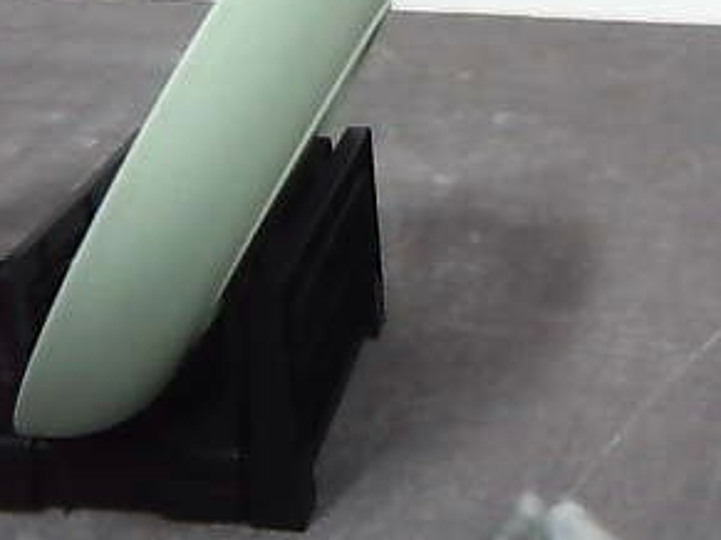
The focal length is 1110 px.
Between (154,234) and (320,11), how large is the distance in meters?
0.06

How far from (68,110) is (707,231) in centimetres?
34.9

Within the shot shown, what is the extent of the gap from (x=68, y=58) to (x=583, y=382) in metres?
0.44

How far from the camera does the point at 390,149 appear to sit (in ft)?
1.86

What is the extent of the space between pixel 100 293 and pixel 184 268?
0.02 meters

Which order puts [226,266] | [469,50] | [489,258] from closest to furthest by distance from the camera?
[226,266] → [489,258] → [469,50]

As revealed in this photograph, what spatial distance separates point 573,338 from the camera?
0.41 metres

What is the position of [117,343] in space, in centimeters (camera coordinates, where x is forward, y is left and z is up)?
(26.6, 5.4, -1.7)

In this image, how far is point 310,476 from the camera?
1.091 feet

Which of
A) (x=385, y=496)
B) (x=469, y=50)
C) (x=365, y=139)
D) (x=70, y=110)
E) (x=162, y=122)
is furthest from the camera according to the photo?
(x=469, y=50)

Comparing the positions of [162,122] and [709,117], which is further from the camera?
[709,117]

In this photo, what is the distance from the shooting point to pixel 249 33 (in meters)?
0.24

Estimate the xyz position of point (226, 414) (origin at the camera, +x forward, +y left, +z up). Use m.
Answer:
(0.326, 0.037, -0.041)

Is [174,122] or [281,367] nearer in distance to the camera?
[174,122]

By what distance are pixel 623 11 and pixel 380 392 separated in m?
0.44

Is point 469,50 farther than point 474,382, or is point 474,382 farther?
point 469,50

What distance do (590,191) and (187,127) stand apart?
30.6 centimetres

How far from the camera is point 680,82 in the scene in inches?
24.76

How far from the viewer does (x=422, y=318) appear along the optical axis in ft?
1.40

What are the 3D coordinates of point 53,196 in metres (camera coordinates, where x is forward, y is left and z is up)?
(0.542, 0.137, 0.033)

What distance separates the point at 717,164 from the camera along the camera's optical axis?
53.0 cm

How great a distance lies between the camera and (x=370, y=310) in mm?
412

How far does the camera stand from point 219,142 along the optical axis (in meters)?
0.25
